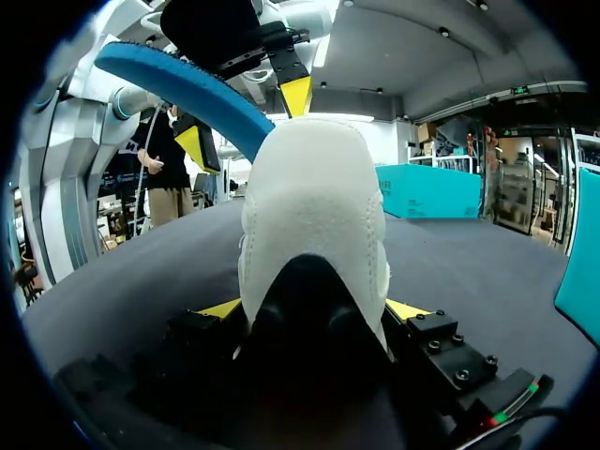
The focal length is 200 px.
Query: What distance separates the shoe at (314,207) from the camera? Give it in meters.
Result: 0.07
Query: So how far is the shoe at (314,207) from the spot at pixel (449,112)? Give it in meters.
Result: 4.94
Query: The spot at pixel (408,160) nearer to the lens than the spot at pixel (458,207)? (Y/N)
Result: N.
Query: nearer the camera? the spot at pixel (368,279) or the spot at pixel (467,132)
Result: spot at pixel (368,279)
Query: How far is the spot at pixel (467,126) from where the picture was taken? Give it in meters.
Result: 2.26
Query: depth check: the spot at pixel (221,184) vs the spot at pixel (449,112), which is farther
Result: spot at pixel (449,112)
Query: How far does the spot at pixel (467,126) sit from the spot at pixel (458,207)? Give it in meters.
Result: 3.33
